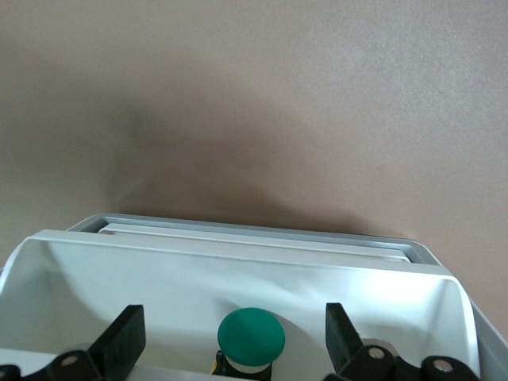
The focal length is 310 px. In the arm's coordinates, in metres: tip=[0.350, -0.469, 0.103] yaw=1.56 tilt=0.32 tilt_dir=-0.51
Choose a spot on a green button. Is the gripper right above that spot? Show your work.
Green button: at (252, 337)
Where the gripper would land: (243, 288)
Gap right in the image: about 0.007 m
Gap up in the image: about -0.016 m
Image right, in the arm's axes = (cos(yaw), sin(yaw)) = (cos(1.56), sin(1.56)) = (0.011, 1.000)
Image up, in the arm's axes = (-sin(yaw), cos(yaw)) = (-1.000, 0.011)
Move = gap right * image right + gap up * image up = 0.007 * (0.011, 1.000) + (-0.016) * (-1.000, 0.011) = (0.016, 0.007) m
Goal = tip + move = (0.350, -0.469) + (0.016, 0.007) = (0.366, -0.462) m
Distance to move = sqrt(0.016^2 + 0.007^2) = 0.017 m
Lined up (within 0.02 m)? 0.017 < 0.02, so yes
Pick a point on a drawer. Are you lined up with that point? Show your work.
Drawer: at (239, 278)
Where the gripper would land: (243, 288)
Gap right in the image: about -0.002 m
Gap up in the image: about 0.007 m
Image right, in the arm's axes = (cos(yaw), sin(yaw)) = (cos(1.56), sin(1.56)) = (0.011, 1.000)
Image up, in the arm's axes = (-sin(yaw), cos(yaw)) = (-1.000, 0.011)
Move = gap right * image right + gap up * image up = -0.002 * (0.011, 1.000) + 0.007 * (-1.000, 0.011) = (-0.007, -0.002) m
Goal = tip + move = (0.350, -0.469) + (-0.007, -0.002) = (0.343, -0.471) m
Distance to move = sqrt((-0.007)^2 + (-0.002)^2) = 0.007 m
Lined up (within 0.02 m)? 0.007 < 0.02, so yes
